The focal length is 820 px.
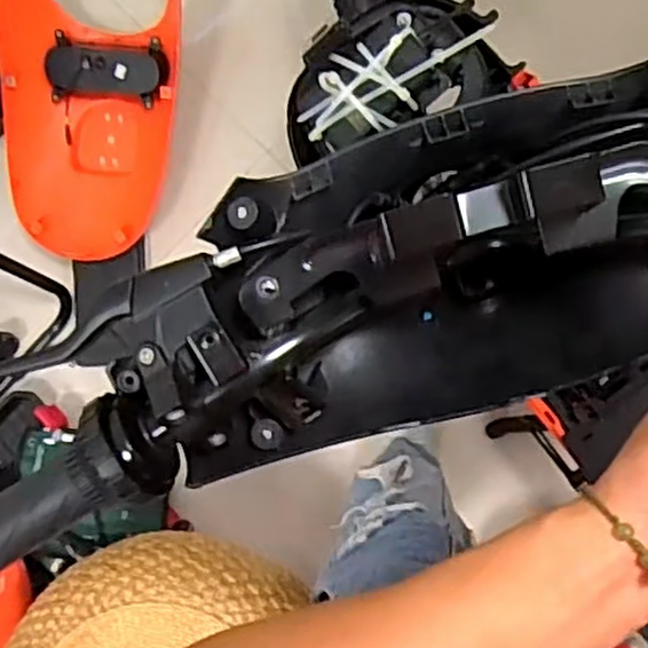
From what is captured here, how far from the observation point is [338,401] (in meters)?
0.423

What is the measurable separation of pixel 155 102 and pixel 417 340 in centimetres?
97.4

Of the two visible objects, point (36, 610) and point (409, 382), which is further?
point (36, 610)

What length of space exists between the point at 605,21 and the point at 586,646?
44.40 inches

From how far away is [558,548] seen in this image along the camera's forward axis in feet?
1.089

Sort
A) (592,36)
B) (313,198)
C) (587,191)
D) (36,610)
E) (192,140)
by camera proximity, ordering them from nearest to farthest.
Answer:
(587,191), (313,198), (36,610), (592,36), (192,140)

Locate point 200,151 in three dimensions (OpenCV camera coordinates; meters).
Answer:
(-0.209, -0.294, 1.392)

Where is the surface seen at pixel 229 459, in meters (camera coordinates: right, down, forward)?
(-0.049, 0.070, 0.423)

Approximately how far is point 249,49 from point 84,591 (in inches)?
36.87

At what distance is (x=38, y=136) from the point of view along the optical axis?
132.5cm

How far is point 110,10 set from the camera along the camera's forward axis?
4.568 ft

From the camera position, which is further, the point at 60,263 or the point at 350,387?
the point at 60,263

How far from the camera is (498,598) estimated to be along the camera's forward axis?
1.079 feet

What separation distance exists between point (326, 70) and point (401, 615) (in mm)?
450

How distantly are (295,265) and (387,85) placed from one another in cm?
29.3

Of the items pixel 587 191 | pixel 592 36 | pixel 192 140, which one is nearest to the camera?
pixel 587 191

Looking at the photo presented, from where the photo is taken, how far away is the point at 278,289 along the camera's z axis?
400 millimetres

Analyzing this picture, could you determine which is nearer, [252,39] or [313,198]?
[313,198]

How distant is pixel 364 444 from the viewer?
141.5 cm

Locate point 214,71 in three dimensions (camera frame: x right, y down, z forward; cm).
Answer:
(-18.8, -43.4, 140.4)

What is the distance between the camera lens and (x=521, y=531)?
0.339m

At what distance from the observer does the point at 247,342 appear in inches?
17.03

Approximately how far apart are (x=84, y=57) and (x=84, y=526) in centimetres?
74.1
